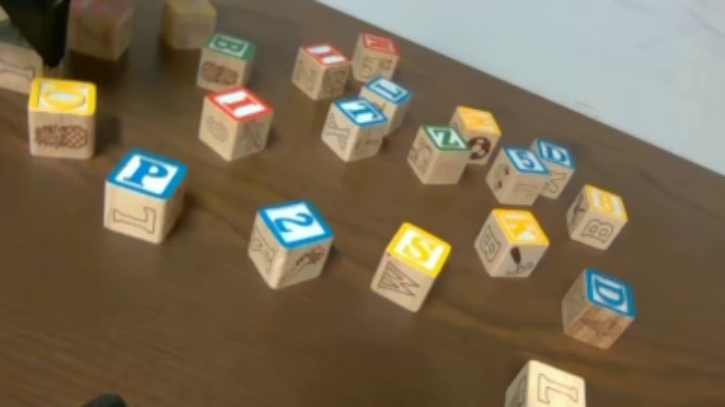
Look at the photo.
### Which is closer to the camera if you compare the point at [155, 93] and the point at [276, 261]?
The point at [276, 261].

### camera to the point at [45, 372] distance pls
Approximately 25.0 centimetres.

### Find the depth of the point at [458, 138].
Approximately 42.1 centimetres.

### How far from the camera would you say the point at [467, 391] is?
Approximately 29.7 centimetres.

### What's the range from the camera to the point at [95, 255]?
Approximately 29.9 centimetres.

